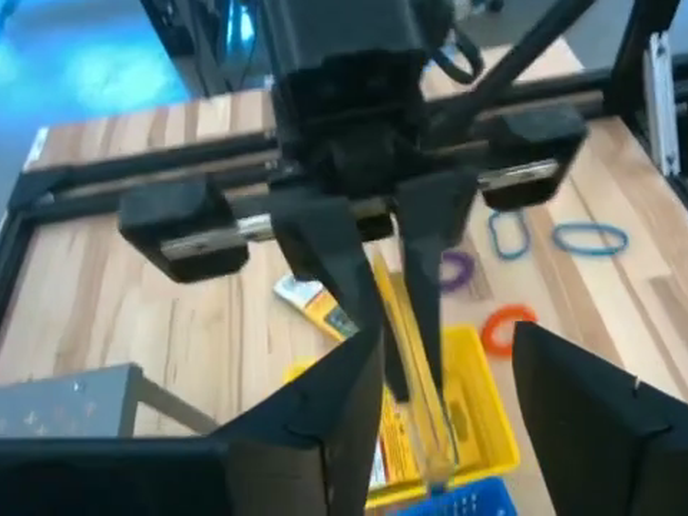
Q: How far ahead, along the approach direction, is the yellow basket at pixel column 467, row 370 from the gripper fingers, in centimeters? Number only.
A: 23.0
Q: Where does the yellow basket sit, left or right, with respect to the gripper?
A: right
Q: which way in the cam pic up or down so the jaws face the yellow basket
A: down
